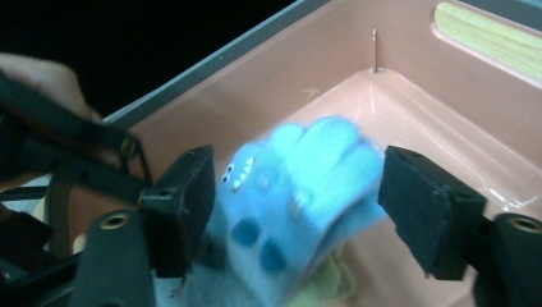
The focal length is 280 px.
<question>Now determine: the surface at (184, 201) or the surface at (332, 279), which is farther from the camera? Answer in JSON.</question>
<answer>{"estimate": "surface at (332, 279)"}</answer>
<question>How far back from the lens is the surface at (298, 134)? Measure in centimeters. Answer in JSON.</question>
<answer>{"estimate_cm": 15.0}</answer>
<question>The surface at (298, 134) to the surface at (184, 201), how far? Measure in centimeters. Answer in JSON.</question>
<answer>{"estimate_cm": 9.2}</answer>
<question>How far is the surface at (238, 243) from me, looking through this camera? Measure in centimeters. Answer in JSON.</question>
<answer>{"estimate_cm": 11.3}</answer>
